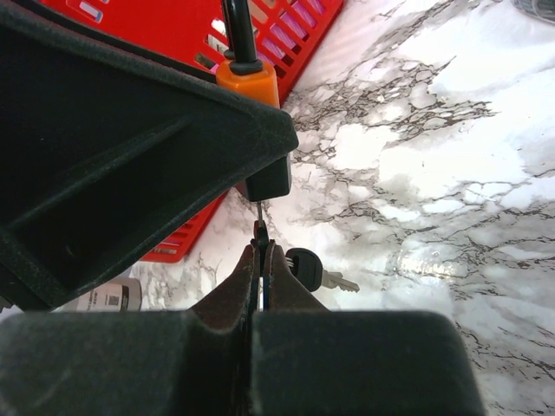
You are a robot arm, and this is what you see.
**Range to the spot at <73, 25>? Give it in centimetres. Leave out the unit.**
11.0

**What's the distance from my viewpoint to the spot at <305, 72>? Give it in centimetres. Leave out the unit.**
36.7

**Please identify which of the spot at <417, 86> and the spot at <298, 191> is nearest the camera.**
spot at <417, 86>

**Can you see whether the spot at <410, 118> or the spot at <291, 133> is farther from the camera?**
spot at <410, 118>

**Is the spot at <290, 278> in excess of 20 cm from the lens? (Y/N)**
N

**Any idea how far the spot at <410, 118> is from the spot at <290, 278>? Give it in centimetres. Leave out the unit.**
18.5

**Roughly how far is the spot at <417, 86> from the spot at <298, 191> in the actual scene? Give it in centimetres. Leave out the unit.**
13.0

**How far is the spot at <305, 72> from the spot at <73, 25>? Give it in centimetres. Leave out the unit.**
28.8

